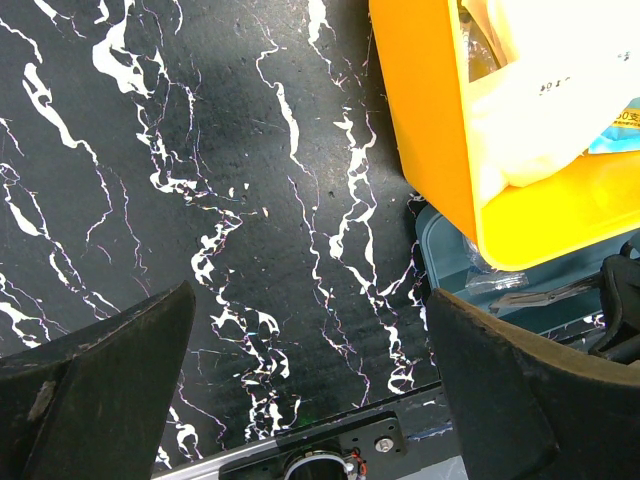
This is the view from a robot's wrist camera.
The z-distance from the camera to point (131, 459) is 10.0 cm.
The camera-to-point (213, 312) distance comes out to 32.5 cm.
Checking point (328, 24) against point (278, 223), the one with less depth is point (328, 24).
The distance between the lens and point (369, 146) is 28.3 cm.
